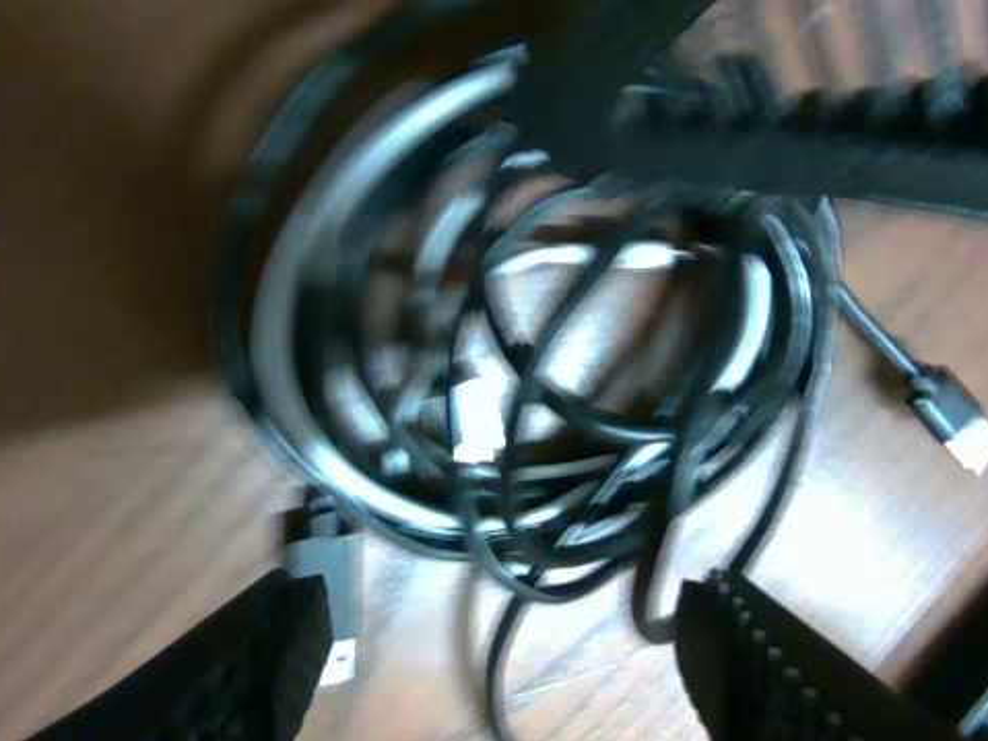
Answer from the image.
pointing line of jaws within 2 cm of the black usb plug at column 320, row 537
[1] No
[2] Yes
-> 1
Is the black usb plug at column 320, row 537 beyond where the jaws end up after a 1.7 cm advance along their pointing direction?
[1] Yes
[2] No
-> 1
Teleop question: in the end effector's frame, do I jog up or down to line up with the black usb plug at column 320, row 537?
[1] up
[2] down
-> 2
